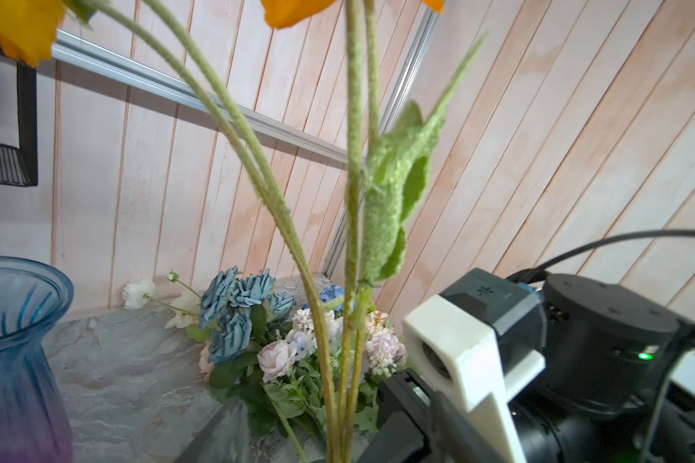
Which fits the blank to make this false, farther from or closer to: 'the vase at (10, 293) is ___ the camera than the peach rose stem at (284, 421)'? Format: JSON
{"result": "farther from"}
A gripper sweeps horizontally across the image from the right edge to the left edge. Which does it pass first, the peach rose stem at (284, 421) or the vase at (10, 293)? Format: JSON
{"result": "the peach rose stem"}
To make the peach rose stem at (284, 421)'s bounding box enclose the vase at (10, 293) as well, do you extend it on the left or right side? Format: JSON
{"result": "left"}
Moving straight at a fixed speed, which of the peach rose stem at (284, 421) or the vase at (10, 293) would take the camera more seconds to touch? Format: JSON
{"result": "the peach rose stem"}
